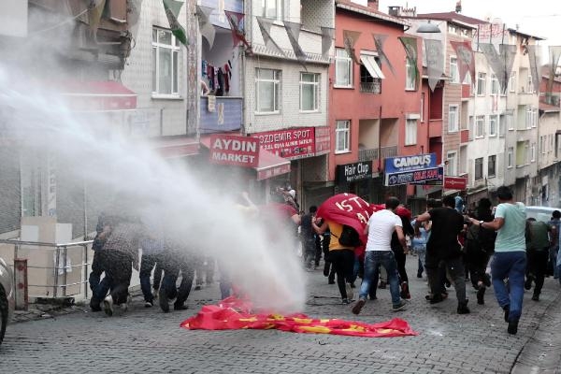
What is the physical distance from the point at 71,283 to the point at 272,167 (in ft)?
41.1

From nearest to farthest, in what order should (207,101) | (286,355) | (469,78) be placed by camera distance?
(286,355)
(207,101)
(469,78)

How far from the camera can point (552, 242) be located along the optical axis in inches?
681

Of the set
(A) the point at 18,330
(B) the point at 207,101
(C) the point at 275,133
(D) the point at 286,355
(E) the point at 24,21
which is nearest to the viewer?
(D) the point at 286,355

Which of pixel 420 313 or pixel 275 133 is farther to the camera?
pixel 275 133

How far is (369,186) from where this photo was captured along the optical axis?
4072cm

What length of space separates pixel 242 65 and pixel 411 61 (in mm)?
5060

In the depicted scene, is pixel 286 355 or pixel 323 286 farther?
pixel 323 286

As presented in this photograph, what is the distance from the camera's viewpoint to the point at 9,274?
886cm

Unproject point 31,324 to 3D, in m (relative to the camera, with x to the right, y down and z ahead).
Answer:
(-3.02, 1.67, 10.58)

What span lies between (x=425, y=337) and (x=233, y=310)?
220 centimetres

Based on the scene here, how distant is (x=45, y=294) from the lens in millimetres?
12227

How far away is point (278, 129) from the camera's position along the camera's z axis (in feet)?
95.7

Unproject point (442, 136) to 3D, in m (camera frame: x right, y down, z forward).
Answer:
(9.16, -2.88, 49.22)

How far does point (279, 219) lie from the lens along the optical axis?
39.5 ft

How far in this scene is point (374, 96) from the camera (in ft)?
128

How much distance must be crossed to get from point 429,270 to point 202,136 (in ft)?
40.5

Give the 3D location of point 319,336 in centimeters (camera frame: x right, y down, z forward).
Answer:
(41, 158, 921)

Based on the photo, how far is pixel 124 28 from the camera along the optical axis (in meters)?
18.2

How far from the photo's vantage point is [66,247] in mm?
12195

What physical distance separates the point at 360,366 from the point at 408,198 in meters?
38.1

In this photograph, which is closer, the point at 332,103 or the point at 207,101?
the point at 207,101

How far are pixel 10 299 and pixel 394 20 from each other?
3260 centimetres
